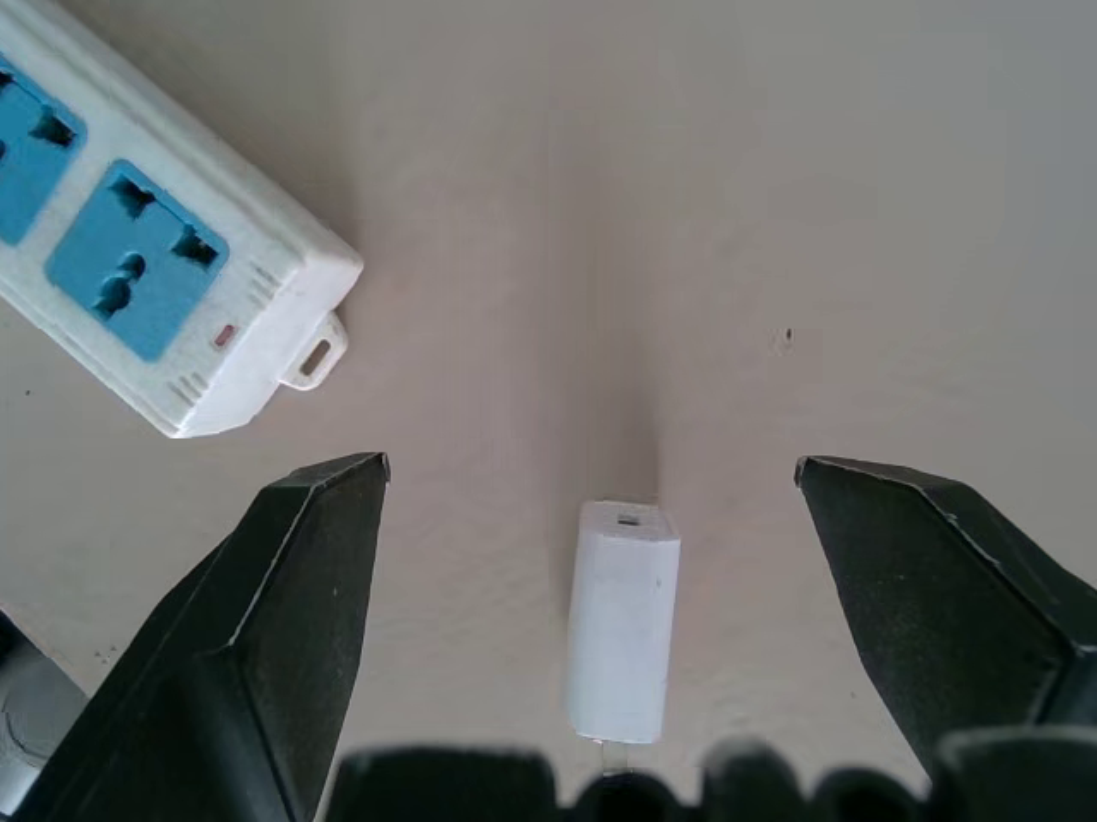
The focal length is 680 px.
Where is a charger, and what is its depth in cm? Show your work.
Position in the image: (621, 617)
Edge pixels: (570, 618), (672, 628)
Span in pixels = sqrt((672 - 570)^2 + (628 - 618)^2) = 102 px
Physical span: about 2.2 cm
Distance = focal length * physical span / span in pixels = 680 * 2.2 / 102 = 14.7 cm
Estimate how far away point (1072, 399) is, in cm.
17.6
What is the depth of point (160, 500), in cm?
19.2
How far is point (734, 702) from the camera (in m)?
0.18
